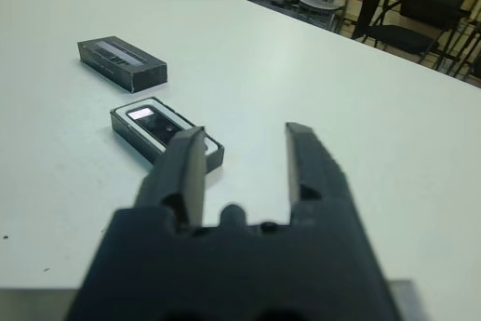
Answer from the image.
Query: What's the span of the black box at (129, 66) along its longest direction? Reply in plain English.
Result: The object referred to as the black box at (129, 66) is roughly 0.119 meters long.
